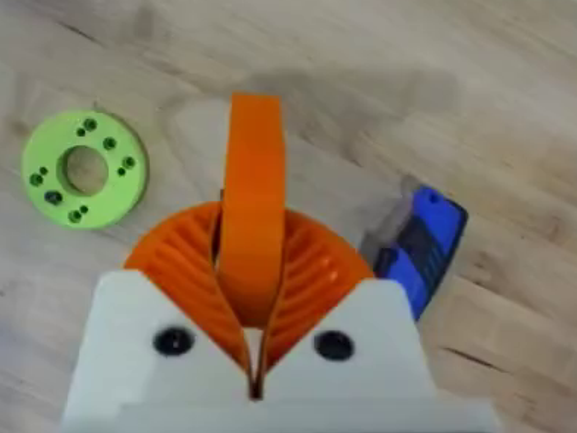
- What depth would a depth sensor at the camera report for point (420, 166)? Measure in mm. Number only.
= 439
- Point (151, 157) — depth? Measure in mm. Number only.
= 407
- What depth would a depth sensor at the camera report for point (523, 2)? Measure in mm. Number only.
= 426
- From the camera, how far is point (201, 60)? Measure in mm. Number only.
= 399
